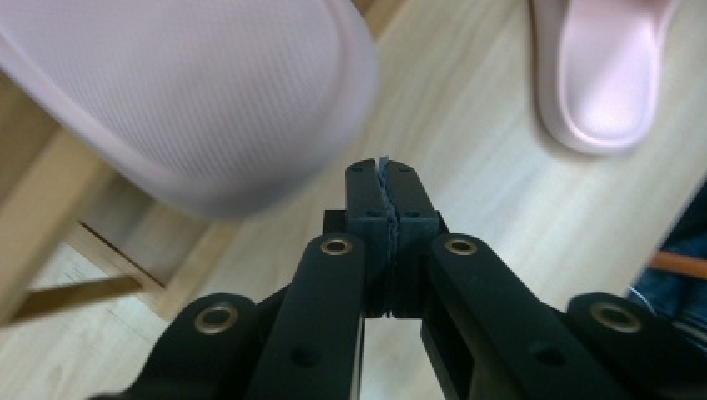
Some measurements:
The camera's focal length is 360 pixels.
Operator: Where along the depth axis is the surface at column 441, row 157, counting from the camera?
A) 32 centimeters B) 7 centimeters C) 67 centimeters D) 15 centimeters
Robot: A
Operator: I need the actual distance from the surface at column 616, row 90 to the surface at column 502, row 175, not the on-screen one.
A) 11 centimeters B) 16 centimeters
Robot: A
Operator: Distance from the surface at column 392, row 354 to the surface at column 262, row 274?
A) 6 centimeters B) 9 centimeters C) 13 centimeters D) 5 centimeters
Robot: C
Operator: I'm wondering how far the surface at column 631, row 84 is from the surface at column 441, row 157.
A) 34 centimeters B) 16 centimeters
Robot: B
Operator: Estimate depth: the surface at column 502, row 175.
A) 14 centimeters B) 9 centimeters C) 21 centimeters D) 31 centimeters
Robot: D
Operator: i need the depth for the surface at column 262, row 274
A) 15 centimeters B) 31 centimeters C) 8 centimeters
Robot: B
